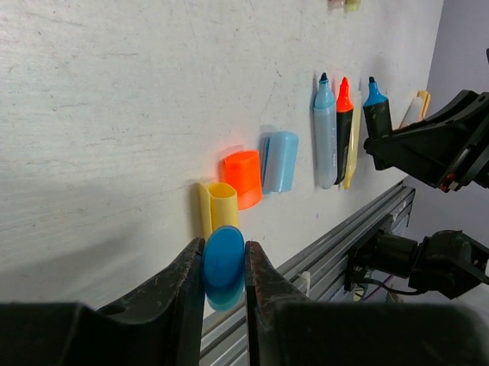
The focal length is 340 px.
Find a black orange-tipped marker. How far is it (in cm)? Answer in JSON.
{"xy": [345, 108], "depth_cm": 29.9}
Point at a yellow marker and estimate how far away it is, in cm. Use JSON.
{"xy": [219, 195], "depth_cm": 19.1}
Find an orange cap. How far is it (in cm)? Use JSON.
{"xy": [241, 165], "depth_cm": 19.7}
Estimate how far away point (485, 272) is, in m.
0.438
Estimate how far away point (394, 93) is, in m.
0.466
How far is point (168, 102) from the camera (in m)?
0.158
